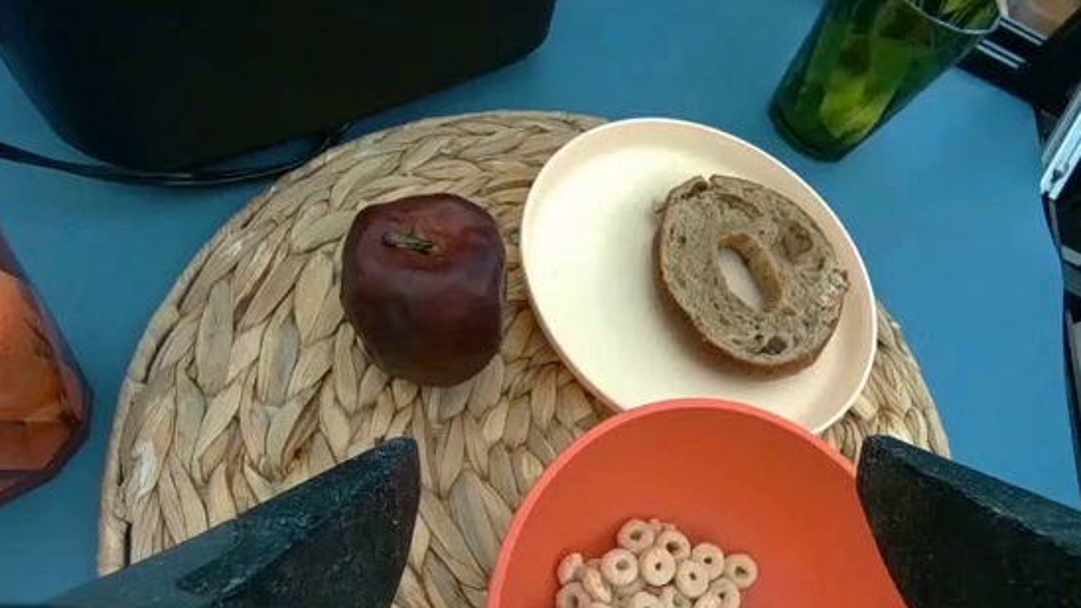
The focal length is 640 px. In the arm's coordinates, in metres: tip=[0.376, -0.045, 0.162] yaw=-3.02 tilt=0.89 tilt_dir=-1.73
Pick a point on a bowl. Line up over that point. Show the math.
Bowl: pixel (750, 441)
Spot straight below the gripper: (525, 570)
Error right in the picture ≈ 0.076 m
Error up in the picture ≈ 0.046 m
Picture right, in the arm's axes = (cos(yaw), sin(yaw)) = (cos(-3.02), sin(-3.02)) = (-0.993, -0.121)
Picture up, in the arm's axes = (-sin(yaw), cos(yaw)) = (0.121, -0.993)
Move = error right · picture right + error up · picture up = 0.076 · (-0.993, -0.121) + 0.046 · (0.121, -0.993) = (-0.070, -0.055) m
Goal = tip + move = (0.376, -0.045) + (-0.070, -0.055) = (0.306, -0.100) m
Length of the move = √((-0.070)² + (-0.055)²) = 0.089 m
Lined up before the move (within 0.02 m)? 0.089 ≥ 0.02, so no
